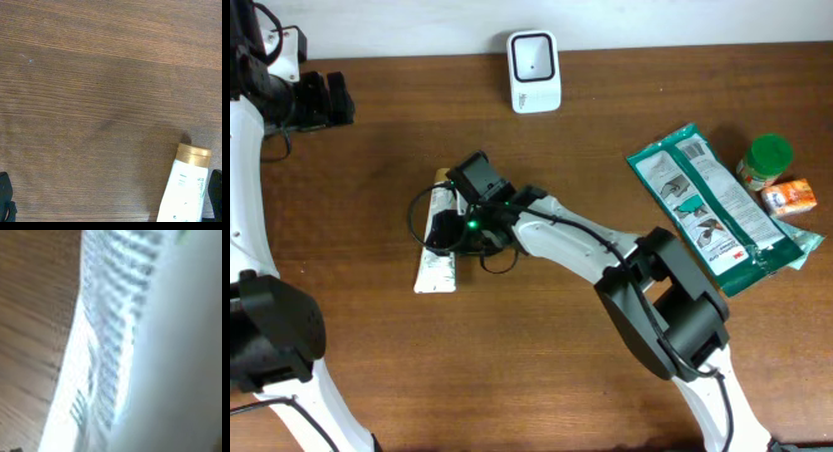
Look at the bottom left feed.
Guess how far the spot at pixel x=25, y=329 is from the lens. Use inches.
Approximately 5.6 inches.

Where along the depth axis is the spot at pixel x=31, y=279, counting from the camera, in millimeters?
It's 135 millimeters away.

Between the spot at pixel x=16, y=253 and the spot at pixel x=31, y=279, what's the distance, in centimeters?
About 1.1 centimeters, straight-line.

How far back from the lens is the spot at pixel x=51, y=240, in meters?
About 0.126 meters from the camera.

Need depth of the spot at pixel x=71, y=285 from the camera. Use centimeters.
About 12.4 centimeters.

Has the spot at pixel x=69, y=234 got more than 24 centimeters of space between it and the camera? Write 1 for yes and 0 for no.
0

